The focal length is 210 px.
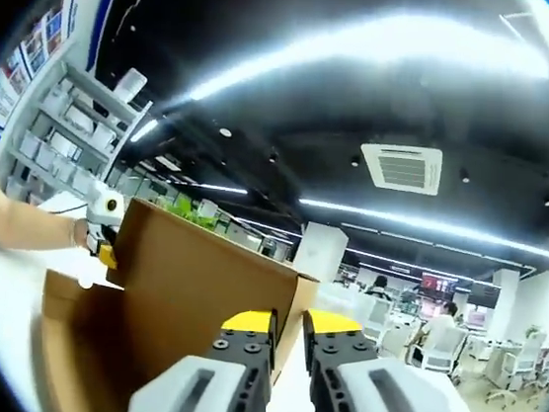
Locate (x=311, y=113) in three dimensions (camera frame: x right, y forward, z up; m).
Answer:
(0.430, 2.265, 1.110)

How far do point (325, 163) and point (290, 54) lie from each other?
174.6 centimetres

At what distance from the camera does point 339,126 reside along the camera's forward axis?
2.262 m

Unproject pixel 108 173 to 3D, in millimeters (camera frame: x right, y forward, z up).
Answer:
(-1850, 1726, 386)

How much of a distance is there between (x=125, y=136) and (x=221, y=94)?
1.387 metres

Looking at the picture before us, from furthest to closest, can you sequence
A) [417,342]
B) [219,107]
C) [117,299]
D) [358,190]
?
[358,190]
[219,107]
[417,342]
[117,299]

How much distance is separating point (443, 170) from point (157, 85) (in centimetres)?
439.7

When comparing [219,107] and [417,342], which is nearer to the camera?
[417,342]

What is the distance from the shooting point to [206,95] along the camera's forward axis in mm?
2566

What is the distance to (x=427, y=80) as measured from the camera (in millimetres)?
1172

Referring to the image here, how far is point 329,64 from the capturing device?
1.568 metres

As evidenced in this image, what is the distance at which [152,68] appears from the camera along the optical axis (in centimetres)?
226.8

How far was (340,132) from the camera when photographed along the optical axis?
7.683 ft

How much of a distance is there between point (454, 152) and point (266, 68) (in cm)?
227.1

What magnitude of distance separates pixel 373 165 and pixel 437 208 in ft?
4.758

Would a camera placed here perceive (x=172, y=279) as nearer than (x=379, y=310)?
Yes

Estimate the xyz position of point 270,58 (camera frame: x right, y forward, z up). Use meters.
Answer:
(-0.061, 1.728, 1.509)

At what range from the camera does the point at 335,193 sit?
11.975 feet

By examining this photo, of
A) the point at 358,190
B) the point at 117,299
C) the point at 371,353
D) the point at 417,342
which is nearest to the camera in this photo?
the point at 371,353

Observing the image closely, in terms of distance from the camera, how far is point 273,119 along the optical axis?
261.8cm

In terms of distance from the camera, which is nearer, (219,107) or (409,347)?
(409,347)

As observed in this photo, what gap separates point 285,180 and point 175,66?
286.5cm

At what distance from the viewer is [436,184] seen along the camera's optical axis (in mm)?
1958
